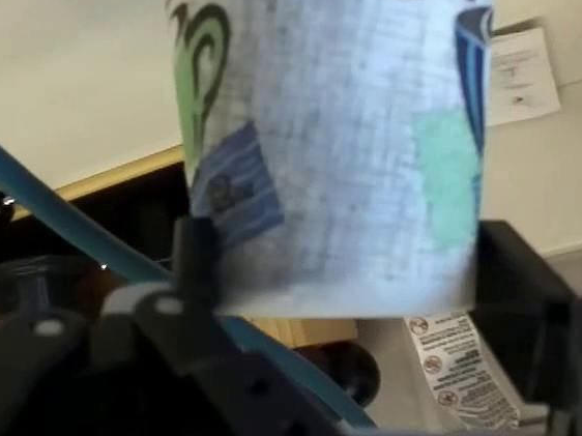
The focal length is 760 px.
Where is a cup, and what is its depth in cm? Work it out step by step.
Pixel: (339, 76)
Endpoints: (175, 62), (488, 62)
Size in pixels = 488 − 175 = 313 px
Real size ≈ 6.5 cm
Depth = focal length × real size / size in pixels = 760 × 6.5 / 313 = 15.8 cm
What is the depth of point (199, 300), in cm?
12.7
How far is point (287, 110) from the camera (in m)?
0.148
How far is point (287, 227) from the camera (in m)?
0.148
